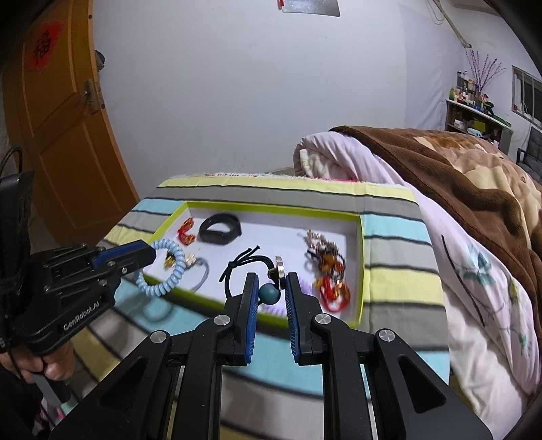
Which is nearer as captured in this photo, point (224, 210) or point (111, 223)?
point (224, 210)

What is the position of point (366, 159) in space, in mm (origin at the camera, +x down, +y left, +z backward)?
(-173, -248, -477)

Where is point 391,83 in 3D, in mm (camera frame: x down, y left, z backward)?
(-1102, -933, -1106)

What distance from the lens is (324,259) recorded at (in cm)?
22.3

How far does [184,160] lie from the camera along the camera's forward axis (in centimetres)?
122.9

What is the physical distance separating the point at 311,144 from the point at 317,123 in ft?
2.497

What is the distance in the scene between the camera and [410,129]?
0.638m

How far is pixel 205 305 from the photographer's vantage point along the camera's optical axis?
0.212m

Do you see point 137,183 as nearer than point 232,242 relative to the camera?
No

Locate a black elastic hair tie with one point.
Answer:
(237, 267)

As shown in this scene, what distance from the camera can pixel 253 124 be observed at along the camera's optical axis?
3.883 ft

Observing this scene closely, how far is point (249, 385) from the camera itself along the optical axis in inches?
5.83

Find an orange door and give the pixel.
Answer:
(68,135)

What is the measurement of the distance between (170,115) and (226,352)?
1333 mm

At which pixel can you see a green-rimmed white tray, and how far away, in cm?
(361,257), 21.1 cm

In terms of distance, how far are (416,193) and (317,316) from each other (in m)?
0.450

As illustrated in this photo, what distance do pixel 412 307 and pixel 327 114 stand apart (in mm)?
1364

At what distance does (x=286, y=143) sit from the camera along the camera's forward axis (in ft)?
4.292

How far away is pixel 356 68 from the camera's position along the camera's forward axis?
102.2 centimetres

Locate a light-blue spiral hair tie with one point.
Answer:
(169,271)

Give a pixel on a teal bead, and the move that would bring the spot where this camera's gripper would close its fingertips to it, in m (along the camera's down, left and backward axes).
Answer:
(270, 293), offset (0.003, 0.001, 0.011)

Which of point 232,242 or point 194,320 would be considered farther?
point 232,242

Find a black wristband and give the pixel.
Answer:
(220, 228)
